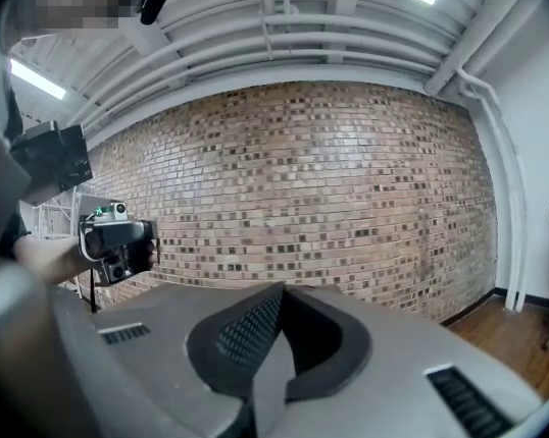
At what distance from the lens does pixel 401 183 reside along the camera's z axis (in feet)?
3.03

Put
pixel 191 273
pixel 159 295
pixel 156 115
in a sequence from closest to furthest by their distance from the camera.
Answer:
pixel 159 295 < pixel 191 273 < pixel 156 115

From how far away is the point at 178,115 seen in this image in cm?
118.7

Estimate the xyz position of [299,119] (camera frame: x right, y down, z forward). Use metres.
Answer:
(0.187, -0.764, 1.034)

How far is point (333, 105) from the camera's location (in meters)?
1.00

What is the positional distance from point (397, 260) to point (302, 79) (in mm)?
1678

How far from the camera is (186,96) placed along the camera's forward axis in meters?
1.18

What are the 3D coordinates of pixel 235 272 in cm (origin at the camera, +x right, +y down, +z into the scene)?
(-27.7, 37.9, 105.5)

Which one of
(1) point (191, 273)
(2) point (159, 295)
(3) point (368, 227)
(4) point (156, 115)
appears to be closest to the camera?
(2) point (159, 295)

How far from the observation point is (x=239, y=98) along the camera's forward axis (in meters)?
1.11

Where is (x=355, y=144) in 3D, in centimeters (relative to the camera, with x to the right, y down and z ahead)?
(60.2, -55.3, 97.6)

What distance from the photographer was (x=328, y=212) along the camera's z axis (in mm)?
989

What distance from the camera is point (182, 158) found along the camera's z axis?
114.8 centimetres

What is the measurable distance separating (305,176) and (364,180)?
1.405ft

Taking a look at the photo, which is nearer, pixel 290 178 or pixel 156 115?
pixel 290 178

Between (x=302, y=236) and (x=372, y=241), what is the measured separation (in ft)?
1.63

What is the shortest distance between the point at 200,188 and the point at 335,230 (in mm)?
1027

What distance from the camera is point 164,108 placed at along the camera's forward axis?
3.981 feet

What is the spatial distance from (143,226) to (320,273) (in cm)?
101.3

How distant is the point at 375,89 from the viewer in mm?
959

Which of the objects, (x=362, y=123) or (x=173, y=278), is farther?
(x=173, y=278)

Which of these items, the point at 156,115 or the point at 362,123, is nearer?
the point at 362,123

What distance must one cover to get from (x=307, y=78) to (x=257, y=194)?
1.14 meters
